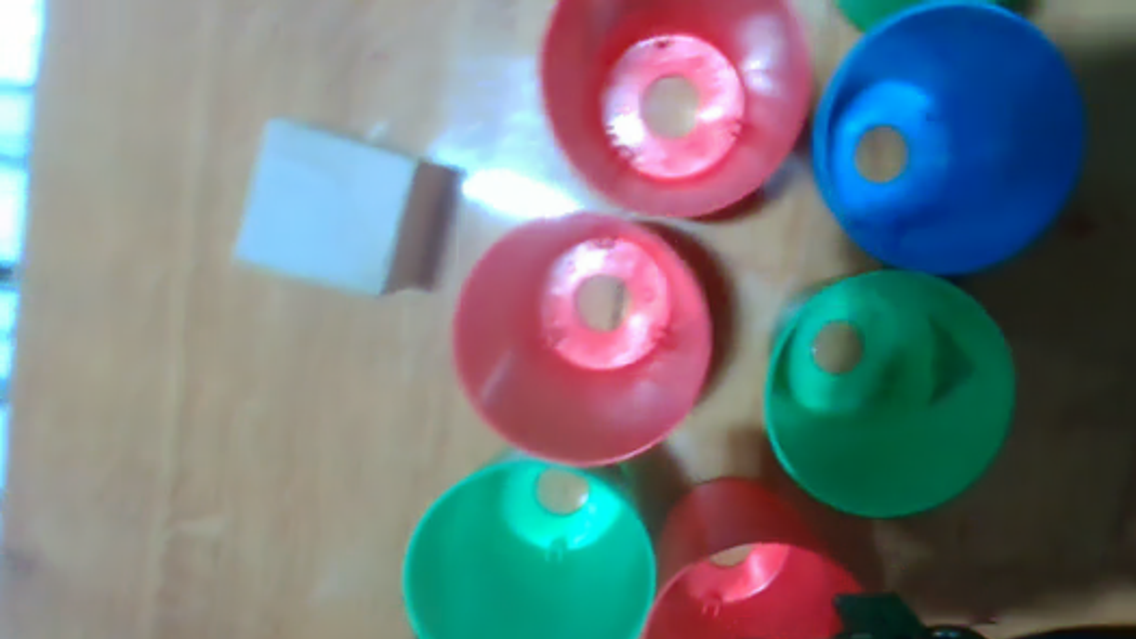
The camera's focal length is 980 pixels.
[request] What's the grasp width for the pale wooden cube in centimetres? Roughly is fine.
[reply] 5 centimeters
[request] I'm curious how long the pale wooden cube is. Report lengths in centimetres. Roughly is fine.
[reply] 7 centimeters
